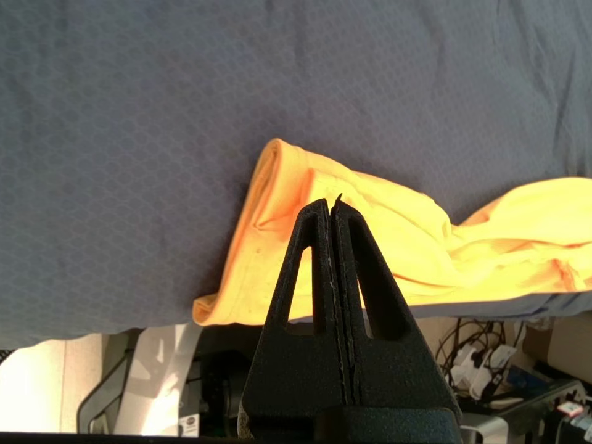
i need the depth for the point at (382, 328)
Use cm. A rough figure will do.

approx. 9 centimeters

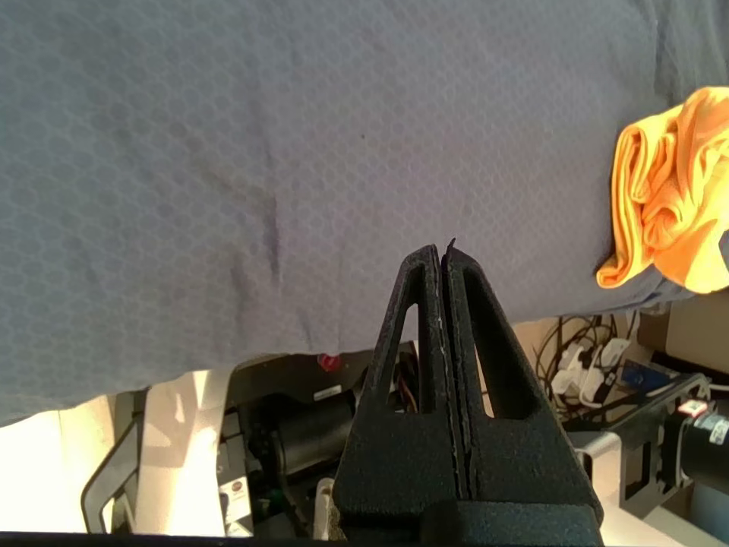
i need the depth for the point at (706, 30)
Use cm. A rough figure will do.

approx. 37 centimeters

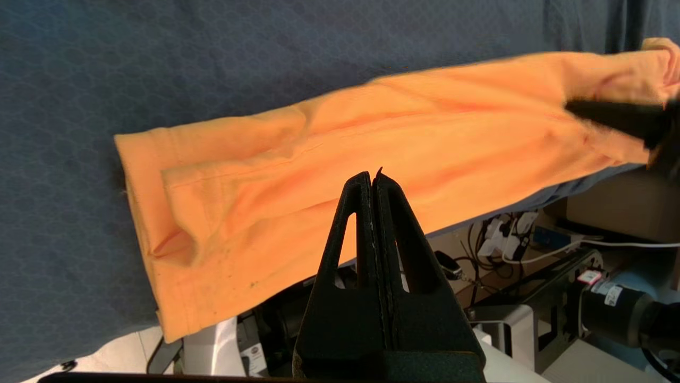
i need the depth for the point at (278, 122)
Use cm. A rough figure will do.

approx. 18 centimeters

